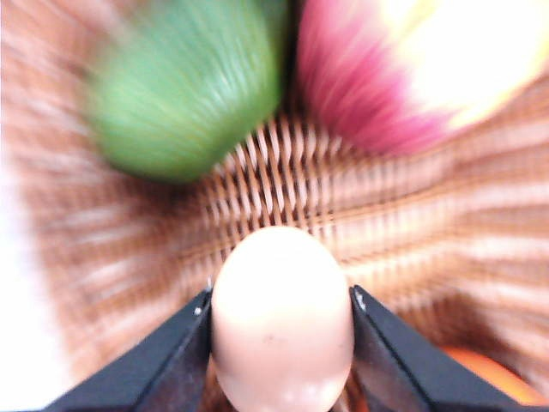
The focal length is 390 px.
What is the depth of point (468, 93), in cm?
12.1
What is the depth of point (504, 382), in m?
0.146
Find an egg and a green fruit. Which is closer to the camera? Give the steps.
Egg: pixel (283, 336), depth ≈ 9.5 cm
Green fruit: pixel (195, 77), depth ≈ 12.7 cm
Comparison: 9.5 < 12.7
Closer to the camera: egg
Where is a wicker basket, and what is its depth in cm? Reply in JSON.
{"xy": [439, 229], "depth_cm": 18.5}
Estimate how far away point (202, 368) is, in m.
0.105
